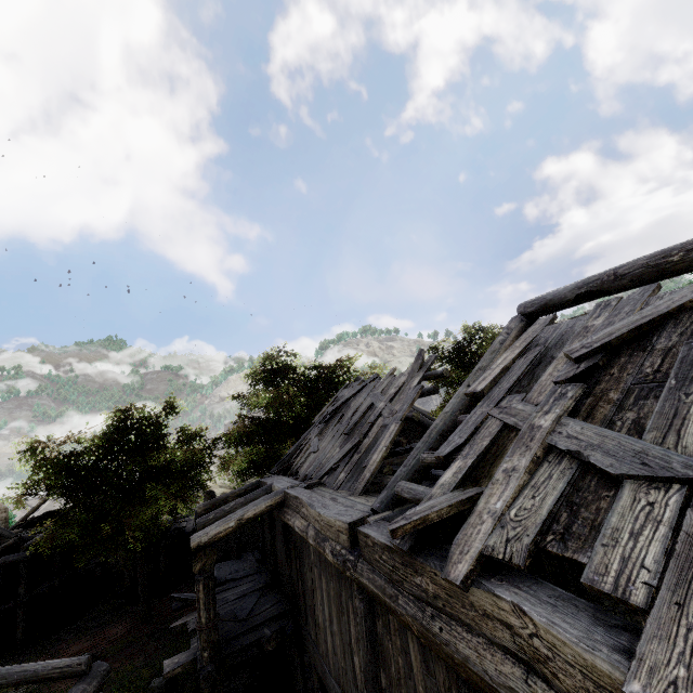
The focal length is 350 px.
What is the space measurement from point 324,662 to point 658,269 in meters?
9.00

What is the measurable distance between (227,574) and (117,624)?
1205cm

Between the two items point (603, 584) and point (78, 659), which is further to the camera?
point (78, 659)

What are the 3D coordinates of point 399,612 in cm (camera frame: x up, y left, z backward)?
(-291, -57, -379)

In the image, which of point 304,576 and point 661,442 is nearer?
point 661,442

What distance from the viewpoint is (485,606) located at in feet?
8.87

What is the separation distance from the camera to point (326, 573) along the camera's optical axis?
6477mm

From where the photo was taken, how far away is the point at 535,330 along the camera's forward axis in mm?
6238

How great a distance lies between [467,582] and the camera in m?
2.84

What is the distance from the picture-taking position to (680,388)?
9.61ft

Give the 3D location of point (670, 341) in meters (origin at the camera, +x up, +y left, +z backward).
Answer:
(0.05, -3.43, -3.67)

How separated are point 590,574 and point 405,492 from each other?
2562 mm

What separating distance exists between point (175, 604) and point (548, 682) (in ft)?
41.3

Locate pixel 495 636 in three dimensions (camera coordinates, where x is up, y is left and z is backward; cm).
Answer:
(-220, -113, -263)

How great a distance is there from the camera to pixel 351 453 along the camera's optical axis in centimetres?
926

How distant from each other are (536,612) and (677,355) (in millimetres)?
2846

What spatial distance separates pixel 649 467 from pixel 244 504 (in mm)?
10675

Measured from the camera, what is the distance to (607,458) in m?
2.81

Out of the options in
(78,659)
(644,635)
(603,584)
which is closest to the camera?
(644,635)

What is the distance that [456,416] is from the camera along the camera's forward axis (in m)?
6.23

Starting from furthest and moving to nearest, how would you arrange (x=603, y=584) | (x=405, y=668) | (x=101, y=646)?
(x=101, y=646) > (x=405, y=668) > (x=603, y=584)

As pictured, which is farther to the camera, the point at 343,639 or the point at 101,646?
the point at 101,646

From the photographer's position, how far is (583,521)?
2605 millimetres
